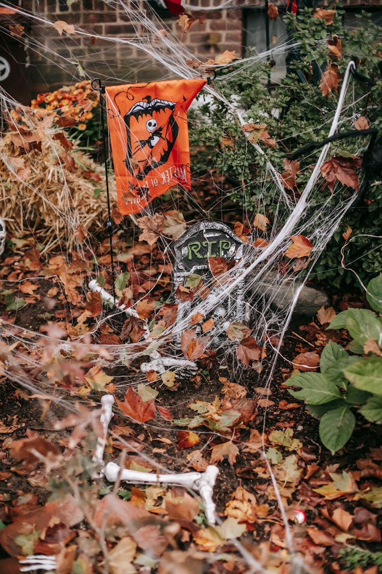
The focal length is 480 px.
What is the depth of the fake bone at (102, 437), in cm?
231.1
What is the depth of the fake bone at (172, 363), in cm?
271.7
